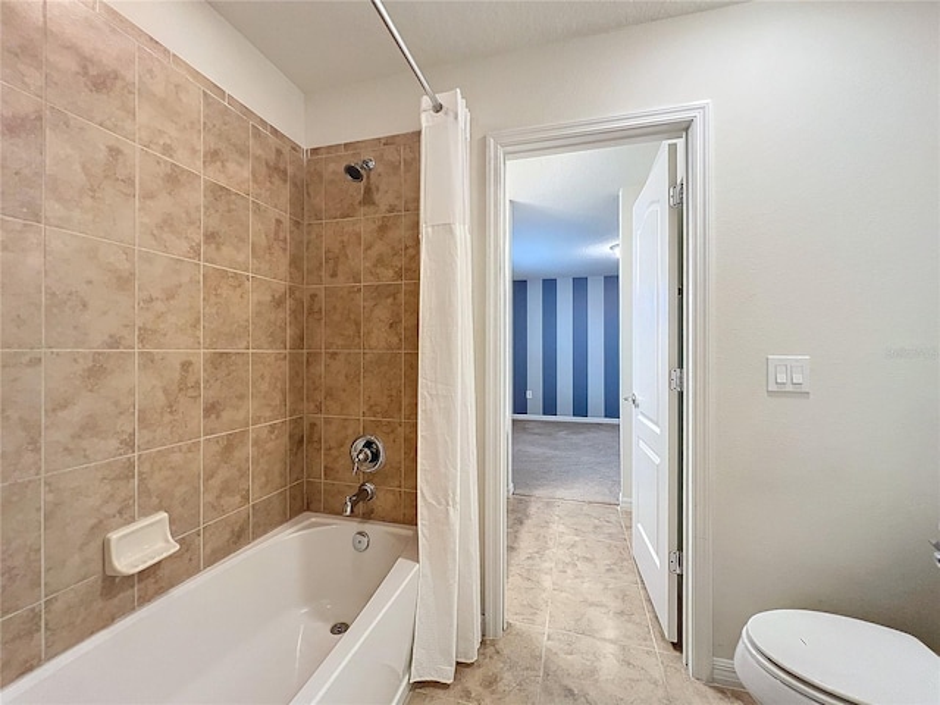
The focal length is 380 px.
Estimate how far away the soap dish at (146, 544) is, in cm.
112.1
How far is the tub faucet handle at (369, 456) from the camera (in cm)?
172.0
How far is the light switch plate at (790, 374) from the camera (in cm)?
131.4
